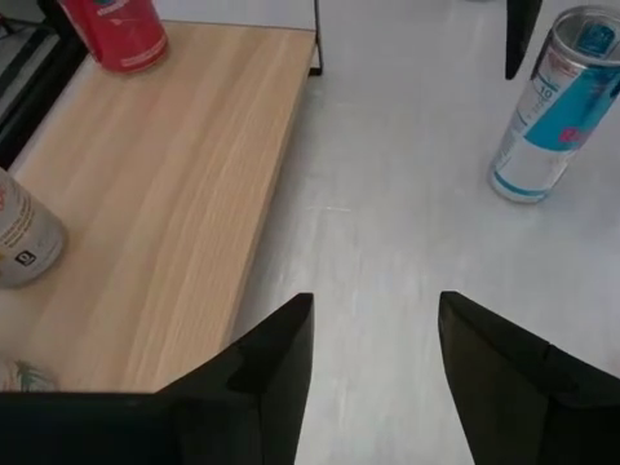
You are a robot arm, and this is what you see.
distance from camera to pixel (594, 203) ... 32 cm
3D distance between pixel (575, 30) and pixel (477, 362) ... 25 cm
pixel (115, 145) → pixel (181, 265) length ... 13 cm
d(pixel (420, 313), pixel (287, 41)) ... 27 cm
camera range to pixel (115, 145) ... 33 cm
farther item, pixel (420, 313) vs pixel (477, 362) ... pixel (420, 313)
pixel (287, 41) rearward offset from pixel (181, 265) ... 11 cm
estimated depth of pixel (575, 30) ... 24 cm
